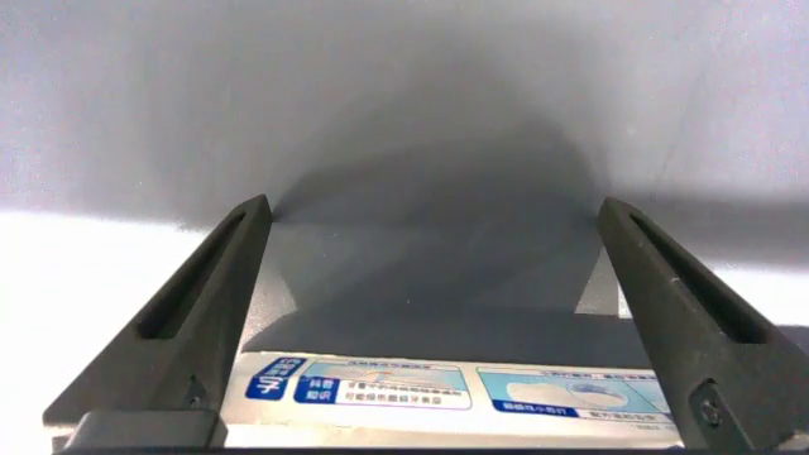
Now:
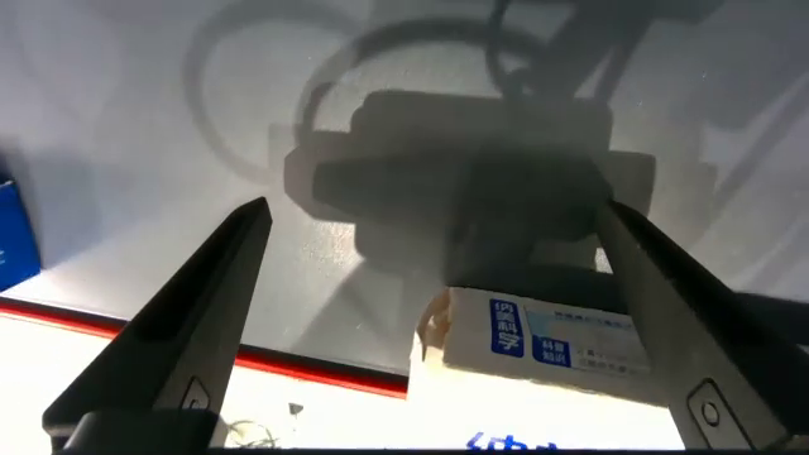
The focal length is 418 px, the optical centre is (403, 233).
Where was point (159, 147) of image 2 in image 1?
out of view
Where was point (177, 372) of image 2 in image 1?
on the gripper
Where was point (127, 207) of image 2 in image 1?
out of view
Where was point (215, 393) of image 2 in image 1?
on the gripper
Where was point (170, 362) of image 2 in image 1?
on the gripper
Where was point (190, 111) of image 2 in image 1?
out of view
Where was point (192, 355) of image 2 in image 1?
on the gripper
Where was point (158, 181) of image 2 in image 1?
out of view
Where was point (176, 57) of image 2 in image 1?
out of view
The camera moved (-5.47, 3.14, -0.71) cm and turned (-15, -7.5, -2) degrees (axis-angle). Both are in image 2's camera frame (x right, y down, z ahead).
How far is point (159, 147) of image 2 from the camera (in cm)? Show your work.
Match in image 1: out of view, so can't triangulate
Depth by eye ≈ 15.6 cm
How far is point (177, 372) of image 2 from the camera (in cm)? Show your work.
Match in image 1: it moves with the camera, so can't triangulate
Depth by eye ≈ 7.2 cm
